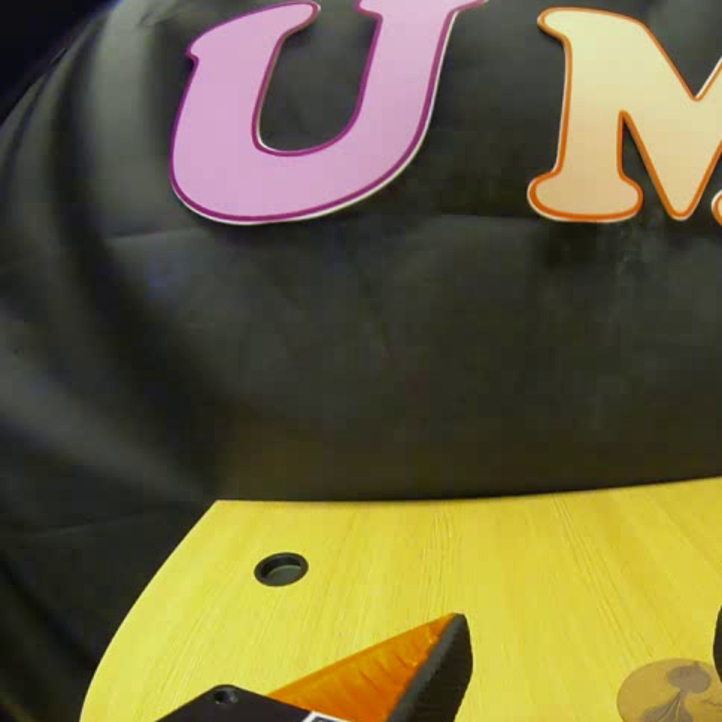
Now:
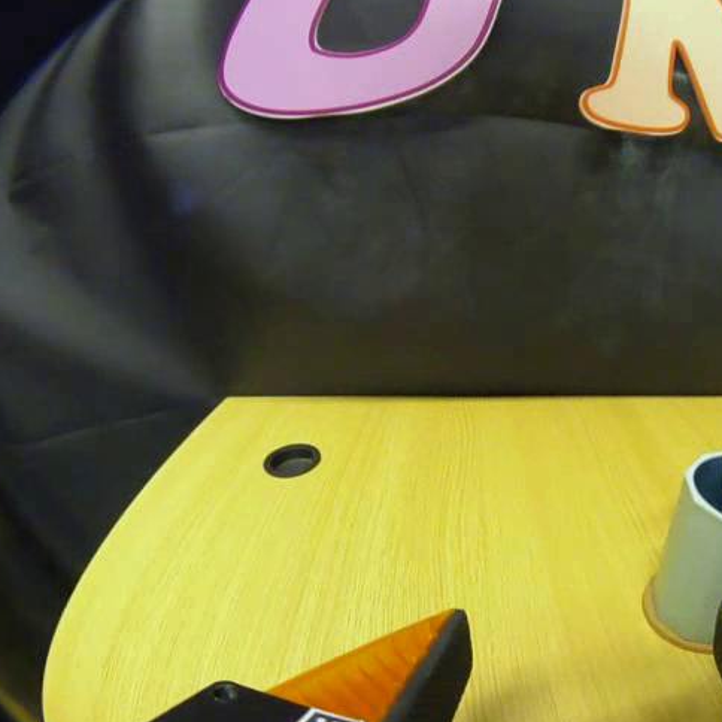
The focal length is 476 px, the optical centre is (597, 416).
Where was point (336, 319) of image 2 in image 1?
[312, 427]
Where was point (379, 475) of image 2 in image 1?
[364, 581]
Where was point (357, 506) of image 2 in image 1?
[344, 613]
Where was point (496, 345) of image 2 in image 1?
[470, 446]
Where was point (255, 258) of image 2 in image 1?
[229, 368]
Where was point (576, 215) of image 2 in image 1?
[536, 312]
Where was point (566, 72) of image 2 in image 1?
[511, 159]
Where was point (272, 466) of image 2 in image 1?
[262, 574]
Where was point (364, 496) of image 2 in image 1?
[351, 602]
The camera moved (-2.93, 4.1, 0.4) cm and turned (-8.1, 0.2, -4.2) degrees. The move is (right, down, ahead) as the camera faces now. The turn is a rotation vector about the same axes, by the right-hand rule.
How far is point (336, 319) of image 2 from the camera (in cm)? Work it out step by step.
Same point in image 1: (312, 427)
Lens distortion: too large to triangulate
Depth: about 41.1 cm
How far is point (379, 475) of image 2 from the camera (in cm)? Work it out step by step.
Same point in image 1: (364, 581)
Lens distortion: too large to triangulate
Depth: about 34.9 cm
